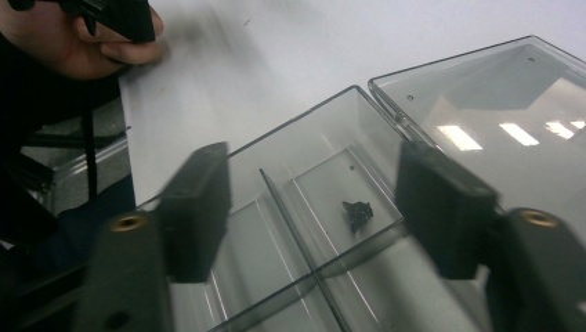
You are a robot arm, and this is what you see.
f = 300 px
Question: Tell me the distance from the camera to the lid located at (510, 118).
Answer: 16.3 cm

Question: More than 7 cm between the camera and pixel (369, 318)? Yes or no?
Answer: Yes

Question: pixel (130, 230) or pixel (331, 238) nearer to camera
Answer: Pixel (130, 230)

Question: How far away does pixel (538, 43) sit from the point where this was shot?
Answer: 18.4 cm

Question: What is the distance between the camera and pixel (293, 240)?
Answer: 15.7 cm

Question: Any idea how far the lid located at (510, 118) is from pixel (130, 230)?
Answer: 18.8 cm

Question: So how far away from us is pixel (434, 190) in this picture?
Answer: 7.7 cm

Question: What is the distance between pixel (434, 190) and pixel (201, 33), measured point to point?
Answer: 27.1 cm

